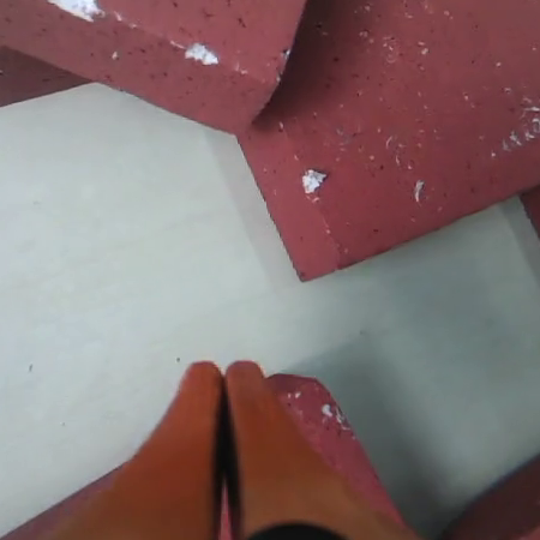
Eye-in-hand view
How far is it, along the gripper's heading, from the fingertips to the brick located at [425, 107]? 153 mm
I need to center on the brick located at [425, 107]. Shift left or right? Right
